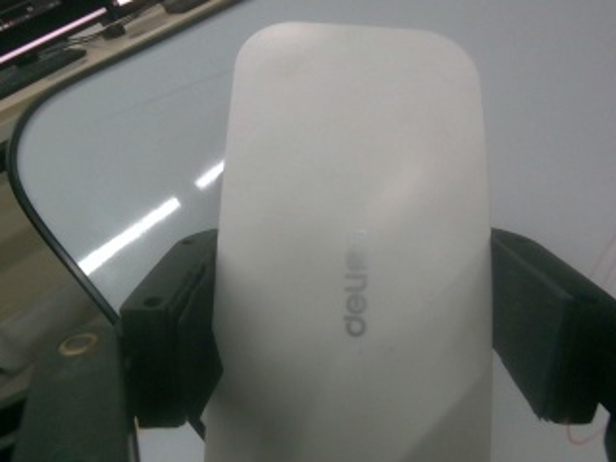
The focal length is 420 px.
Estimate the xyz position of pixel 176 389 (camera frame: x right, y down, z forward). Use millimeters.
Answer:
(-22, 27, 70)

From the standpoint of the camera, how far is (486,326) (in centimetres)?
9.0

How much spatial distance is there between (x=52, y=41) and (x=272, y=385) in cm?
171.1

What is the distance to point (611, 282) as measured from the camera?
7.97 inches

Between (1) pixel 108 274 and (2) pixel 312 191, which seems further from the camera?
(1) pixel 108 274

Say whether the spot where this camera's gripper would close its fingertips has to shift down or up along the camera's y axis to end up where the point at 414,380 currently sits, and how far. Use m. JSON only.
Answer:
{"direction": "down", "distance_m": 0.024}

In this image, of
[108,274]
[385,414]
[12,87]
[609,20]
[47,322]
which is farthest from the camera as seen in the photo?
[47,322]

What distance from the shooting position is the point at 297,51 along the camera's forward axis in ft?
0.324

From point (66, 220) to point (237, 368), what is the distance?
0.298 ft

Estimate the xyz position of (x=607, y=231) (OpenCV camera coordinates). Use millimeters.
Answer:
(150, 0, 207)

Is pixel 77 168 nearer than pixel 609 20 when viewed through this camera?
Yes

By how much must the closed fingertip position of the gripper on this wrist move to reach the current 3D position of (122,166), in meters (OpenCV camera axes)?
(-0.077, -0.031, 0.036)

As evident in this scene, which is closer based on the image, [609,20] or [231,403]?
[231,403]

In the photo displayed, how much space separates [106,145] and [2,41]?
5.230 feet

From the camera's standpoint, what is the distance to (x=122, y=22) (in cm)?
148.8

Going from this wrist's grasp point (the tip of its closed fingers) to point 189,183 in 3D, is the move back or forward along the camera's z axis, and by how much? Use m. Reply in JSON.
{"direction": "forward", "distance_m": 0.041}

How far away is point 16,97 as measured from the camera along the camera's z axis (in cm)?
118.8

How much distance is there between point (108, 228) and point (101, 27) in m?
1.646

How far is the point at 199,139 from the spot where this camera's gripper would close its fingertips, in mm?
80

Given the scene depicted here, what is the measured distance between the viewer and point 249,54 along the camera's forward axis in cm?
9.8

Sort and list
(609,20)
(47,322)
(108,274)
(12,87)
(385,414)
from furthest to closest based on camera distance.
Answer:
(47,322) → (12,87) → (609,20) → (108,274) → (385,414)

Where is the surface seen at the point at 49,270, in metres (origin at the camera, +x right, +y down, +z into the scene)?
(-0.779, 0.119, 1.254)

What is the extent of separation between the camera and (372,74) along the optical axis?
98 mm

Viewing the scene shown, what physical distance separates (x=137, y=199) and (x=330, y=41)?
0.089 metres

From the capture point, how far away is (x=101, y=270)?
14.0cm

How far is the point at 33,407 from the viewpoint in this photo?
0.175ft
